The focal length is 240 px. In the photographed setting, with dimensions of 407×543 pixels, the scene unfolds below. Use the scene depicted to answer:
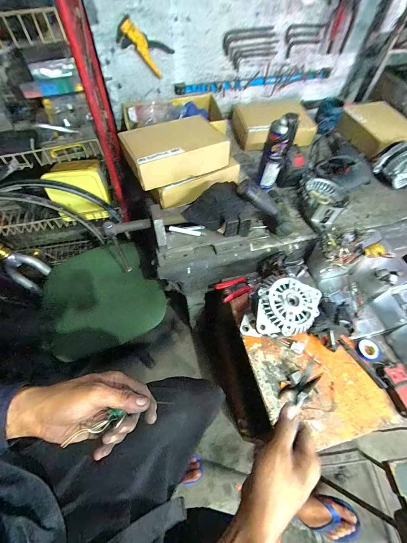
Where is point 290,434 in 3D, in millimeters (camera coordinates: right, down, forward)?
(108, 202, 299)

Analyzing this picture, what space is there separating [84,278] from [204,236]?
1.861 ft

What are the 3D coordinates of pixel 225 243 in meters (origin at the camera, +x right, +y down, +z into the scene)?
(0.061, -0.077, 0.667)

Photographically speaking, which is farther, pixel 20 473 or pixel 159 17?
pixel 159 17

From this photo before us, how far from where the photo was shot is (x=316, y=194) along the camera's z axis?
2.521ft

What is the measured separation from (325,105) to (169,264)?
0.926 meters

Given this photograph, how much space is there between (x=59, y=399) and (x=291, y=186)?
0.848 metres

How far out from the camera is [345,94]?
1142 mm

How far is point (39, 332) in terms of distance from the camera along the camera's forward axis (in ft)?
2.827

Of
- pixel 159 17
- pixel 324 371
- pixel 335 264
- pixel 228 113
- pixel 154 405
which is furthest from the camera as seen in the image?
pixel 228 113

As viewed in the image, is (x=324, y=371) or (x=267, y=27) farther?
(x=267, y=27)

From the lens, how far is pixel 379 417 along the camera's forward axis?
21.27 inches

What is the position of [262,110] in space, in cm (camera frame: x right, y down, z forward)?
(26.0, -71.4, 106.5)

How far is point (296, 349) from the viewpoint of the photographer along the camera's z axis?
60.2 cm

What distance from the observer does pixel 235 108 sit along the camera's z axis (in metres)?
1.020

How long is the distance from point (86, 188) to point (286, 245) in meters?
0.750

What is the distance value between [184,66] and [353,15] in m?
0.627

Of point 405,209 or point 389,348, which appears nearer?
point 389,348

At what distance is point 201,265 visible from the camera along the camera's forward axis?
2.179ft

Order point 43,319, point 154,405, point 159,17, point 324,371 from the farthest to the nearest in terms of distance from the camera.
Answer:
point 43,319, point 159,17, point 324,371, point 154,405

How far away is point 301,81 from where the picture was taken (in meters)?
0.997

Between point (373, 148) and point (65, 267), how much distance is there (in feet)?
4.309

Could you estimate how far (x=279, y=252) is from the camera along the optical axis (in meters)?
0.698
